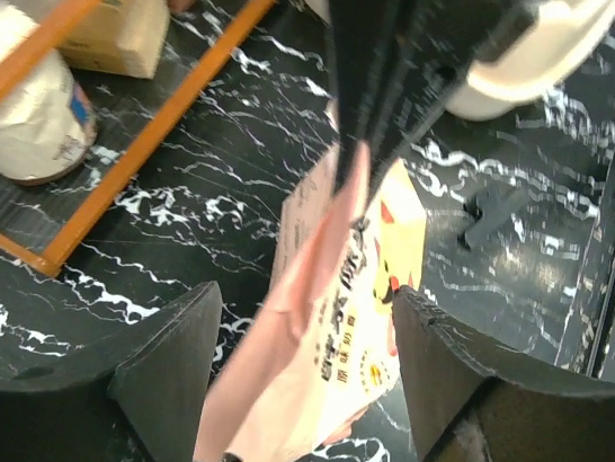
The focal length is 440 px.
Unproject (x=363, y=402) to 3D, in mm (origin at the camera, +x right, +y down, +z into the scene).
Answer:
(36, 112, 283)

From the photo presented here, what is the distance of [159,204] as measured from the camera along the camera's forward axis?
1.528 feet

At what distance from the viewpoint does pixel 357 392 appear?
0.28 metres

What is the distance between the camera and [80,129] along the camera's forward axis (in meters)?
0.43

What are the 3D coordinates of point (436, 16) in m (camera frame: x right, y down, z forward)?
(0.032, -0.053, 0.109)

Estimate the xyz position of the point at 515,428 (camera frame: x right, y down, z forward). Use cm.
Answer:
(2.9, 2.8, 6.1)

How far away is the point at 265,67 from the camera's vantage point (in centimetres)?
53.7

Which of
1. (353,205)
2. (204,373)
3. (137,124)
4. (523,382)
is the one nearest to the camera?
(523,382)

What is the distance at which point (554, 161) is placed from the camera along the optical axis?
519mm

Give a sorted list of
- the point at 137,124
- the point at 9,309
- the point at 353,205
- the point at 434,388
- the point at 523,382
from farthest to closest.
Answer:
the point at 137,124
the point at 9,309
the point at 353,205
the point at 434,388
the point at 523,382

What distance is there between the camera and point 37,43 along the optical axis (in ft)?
1.10

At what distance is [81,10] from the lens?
1.148 feet

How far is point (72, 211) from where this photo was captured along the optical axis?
1.492ft

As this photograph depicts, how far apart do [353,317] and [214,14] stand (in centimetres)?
45.0

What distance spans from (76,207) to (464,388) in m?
0.47

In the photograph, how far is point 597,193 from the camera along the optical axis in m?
0.51

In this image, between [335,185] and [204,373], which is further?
[335,185]

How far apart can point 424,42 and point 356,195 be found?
0.178 ft

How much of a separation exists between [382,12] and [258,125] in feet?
1.33

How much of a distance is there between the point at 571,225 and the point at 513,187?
0.252 feet

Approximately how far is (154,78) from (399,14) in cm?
47.0

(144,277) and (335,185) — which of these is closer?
(335,185)

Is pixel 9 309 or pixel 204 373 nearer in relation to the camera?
pixel 204 373
